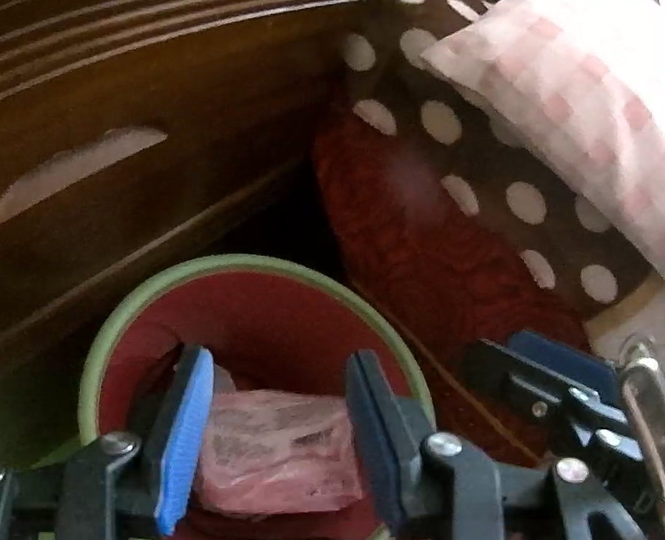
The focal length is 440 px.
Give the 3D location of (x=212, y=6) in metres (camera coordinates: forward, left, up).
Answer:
(0.156, 0.048, 0.111)

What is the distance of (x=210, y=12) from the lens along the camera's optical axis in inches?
6.20

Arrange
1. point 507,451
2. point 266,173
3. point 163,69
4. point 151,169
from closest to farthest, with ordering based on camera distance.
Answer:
point 163,69 < point 151,169 < point 266,173 < point 507,451

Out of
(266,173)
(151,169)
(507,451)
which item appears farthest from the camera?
(507,451)

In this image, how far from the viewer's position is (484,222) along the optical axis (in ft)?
0.953

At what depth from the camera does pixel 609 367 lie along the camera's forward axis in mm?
155

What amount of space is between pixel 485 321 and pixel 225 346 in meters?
0.236

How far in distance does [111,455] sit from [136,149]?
164mm

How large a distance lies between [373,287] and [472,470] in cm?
33.0

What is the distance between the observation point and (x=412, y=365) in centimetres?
34.5

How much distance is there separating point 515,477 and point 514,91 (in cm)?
19.6

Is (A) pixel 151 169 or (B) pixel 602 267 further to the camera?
(B) pixel 602 267

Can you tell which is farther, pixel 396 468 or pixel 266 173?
pixel 266 173

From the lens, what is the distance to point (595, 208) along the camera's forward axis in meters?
0.240

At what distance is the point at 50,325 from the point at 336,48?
266 mm

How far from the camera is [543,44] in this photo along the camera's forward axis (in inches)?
7.70

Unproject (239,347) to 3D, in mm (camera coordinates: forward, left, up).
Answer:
(410, 88, -75)

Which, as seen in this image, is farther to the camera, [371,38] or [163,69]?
[371,38]

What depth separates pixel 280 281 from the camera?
1.174ft

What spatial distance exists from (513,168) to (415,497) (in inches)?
9.39

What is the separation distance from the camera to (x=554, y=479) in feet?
0.232

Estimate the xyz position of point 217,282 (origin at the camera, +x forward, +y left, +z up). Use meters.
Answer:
(0.335, 0.090, -0.011)

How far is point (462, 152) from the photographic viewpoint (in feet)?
0.909
